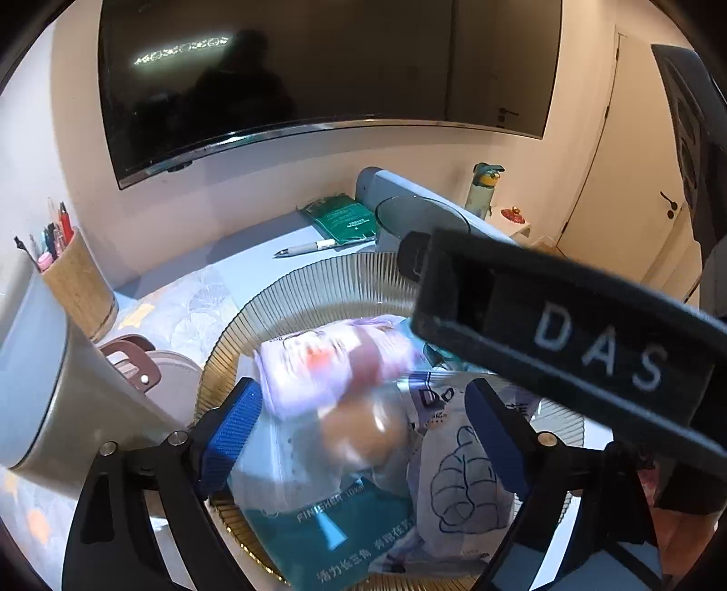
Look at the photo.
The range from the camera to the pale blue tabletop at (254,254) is thirty-six centimetres.
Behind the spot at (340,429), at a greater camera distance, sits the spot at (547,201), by one hundred seventeen centimetres.
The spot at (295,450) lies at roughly twelve centimetres from the camera.
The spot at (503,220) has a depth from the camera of eighty-six centimetres.
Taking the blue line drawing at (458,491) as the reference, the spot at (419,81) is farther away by nineteen centimetres.
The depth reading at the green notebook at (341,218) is forty centimetres.
